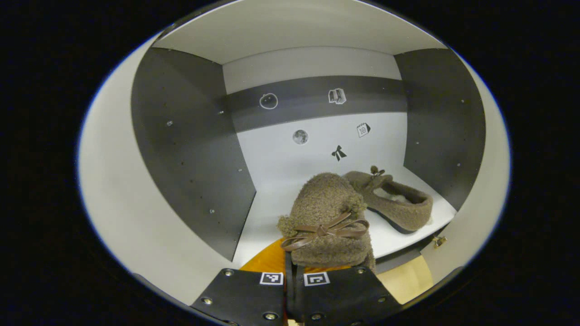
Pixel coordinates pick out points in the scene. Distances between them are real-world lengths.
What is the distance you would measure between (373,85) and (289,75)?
0.265m

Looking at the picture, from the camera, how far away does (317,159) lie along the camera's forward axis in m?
0.439

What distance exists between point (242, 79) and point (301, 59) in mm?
183

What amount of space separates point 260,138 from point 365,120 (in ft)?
1.076

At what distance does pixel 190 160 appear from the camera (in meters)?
0.183

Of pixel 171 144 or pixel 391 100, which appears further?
pixel 391 100

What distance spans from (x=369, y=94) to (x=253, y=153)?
1.380 ft

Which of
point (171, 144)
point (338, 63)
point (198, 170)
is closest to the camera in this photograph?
point (171, 144)

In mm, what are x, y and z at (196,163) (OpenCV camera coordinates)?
(-154, -3, 200)

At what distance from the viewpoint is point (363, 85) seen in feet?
1.106

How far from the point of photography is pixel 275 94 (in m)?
0.357

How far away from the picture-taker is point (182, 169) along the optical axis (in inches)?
6.38

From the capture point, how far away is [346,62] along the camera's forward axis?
30.5 centimetres

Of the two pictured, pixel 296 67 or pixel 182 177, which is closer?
pixel 182 177

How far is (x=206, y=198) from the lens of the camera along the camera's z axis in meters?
0.211

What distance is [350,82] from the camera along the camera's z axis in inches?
13.22

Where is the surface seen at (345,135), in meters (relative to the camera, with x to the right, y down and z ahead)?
(0.165, -0.101, 0.406)
